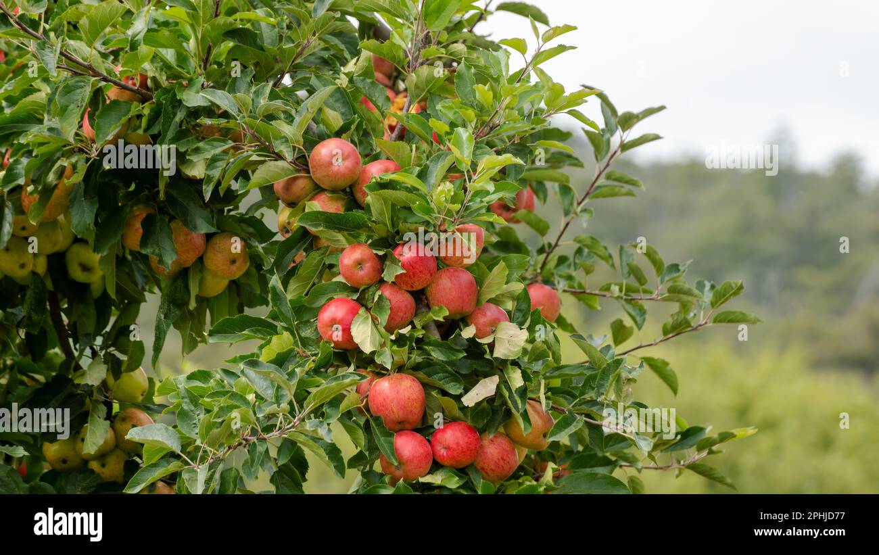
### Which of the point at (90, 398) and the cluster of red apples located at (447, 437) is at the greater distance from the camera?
point at (90, 398)

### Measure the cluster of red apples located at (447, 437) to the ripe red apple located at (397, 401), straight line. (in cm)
7.8

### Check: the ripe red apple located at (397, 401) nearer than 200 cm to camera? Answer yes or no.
yes

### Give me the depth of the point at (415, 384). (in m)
1.617

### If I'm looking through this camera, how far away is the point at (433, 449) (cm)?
164.1

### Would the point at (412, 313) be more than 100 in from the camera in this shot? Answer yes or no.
no

